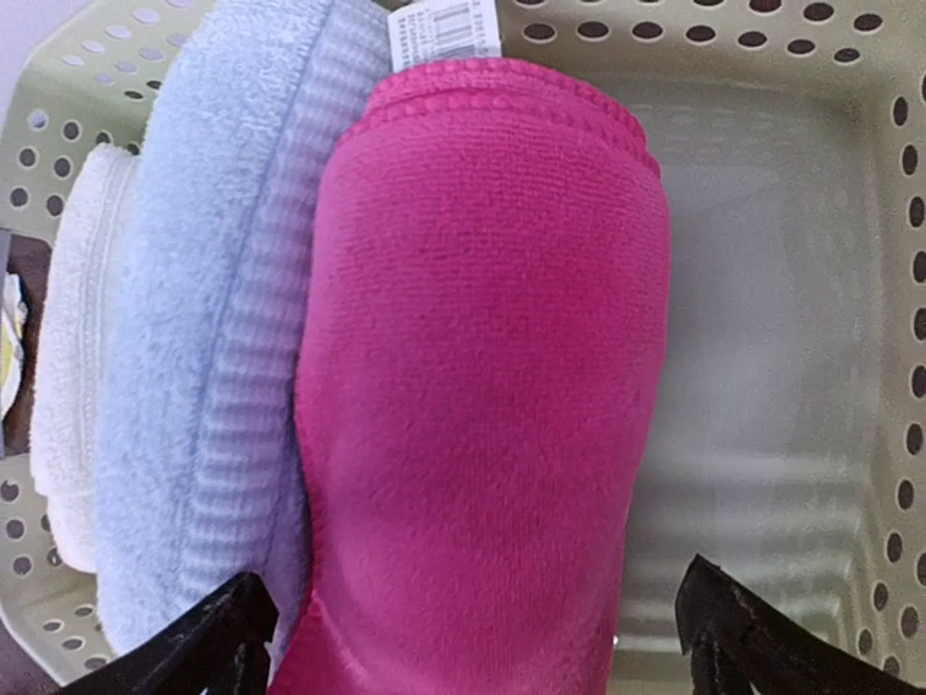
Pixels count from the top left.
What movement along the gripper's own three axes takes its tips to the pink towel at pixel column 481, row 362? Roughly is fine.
Should be 0 mm to the right, 53 mm up and 7 mm forward.
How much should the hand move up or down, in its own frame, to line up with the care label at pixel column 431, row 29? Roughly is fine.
In the gripper's own frame, the vertical correction needed to align with the care label at pixel column 431, row 29 is 111 mm up.
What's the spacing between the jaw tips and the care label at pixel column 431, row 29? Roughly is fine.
Approximately 118 mm.
